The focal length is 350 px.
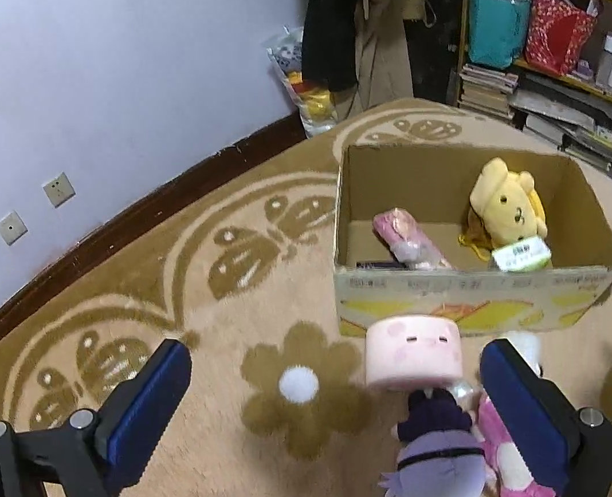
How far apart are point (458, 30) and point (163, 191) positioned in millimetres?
1211

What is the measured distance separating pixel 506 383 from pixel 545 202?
34.0 centimetres

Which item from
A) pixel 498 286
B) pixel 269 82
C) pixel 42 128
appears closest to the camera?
pixel 498 286

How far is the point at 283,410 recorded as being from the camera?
10.81 inches

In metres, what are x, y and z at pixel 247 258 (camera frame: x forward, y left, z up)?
(0.406, 0.067, -0.012)

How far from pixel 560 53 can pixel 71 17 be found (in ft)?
4.747

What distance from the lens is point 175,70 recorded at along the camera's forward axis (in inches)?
39.01

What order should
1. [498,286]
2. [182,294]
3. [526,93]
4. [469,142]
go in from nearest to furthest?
[498,286]
[182,294]
[469,142]
[526,93]

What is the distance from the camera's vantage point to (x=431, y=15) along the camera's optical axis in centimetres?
101.2

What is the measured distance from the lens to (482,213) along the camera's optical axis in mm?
318

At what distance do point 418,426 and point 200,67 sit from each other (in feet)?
3.893

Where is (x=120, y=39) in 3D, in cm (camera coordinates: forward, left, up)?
(80.9, 56.7, 60.8)

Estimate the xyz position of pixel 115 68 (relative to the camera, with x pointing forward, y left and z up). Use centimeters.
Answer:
(85.3, 58.5, 53.0)

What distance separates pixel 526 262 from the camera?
25.4cm

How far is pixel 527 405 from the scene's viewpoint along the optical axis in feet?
0.238

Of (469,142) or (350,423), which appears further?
(469,142)

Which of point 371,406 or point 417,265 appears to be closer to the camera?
point 371,406

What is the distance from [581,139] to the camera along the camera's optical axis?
0.877 meters

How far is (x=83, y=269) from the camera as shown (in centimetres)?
107.6

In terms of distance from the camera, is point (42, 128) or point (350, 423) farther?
point (42, 128)

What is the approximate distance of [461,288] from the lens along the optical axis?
233mm

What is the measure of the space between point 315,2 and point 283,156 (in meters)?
0.770

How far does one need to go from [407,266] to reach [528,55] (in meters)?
1.015
